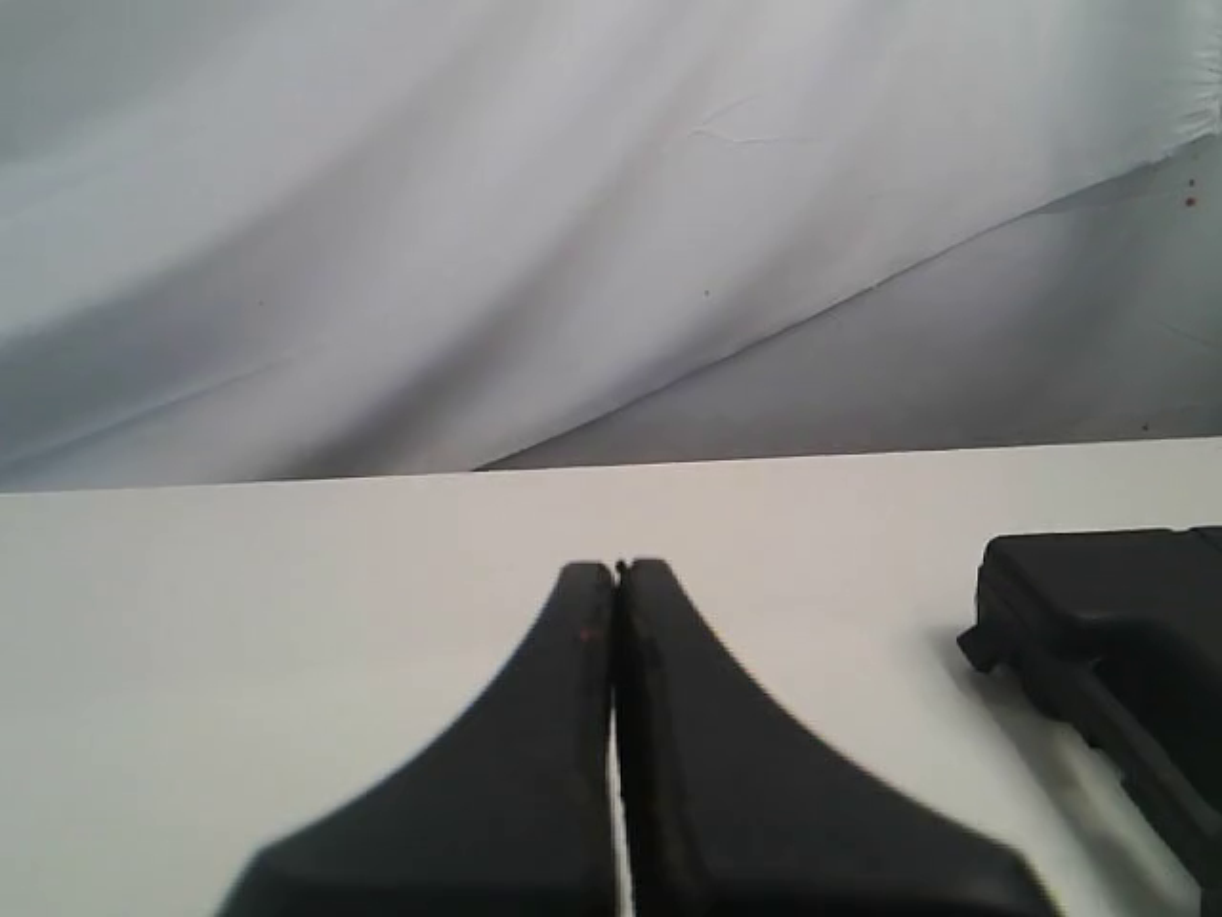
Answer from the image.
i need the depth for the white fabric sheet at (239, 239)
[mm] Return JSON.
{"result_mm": 830}
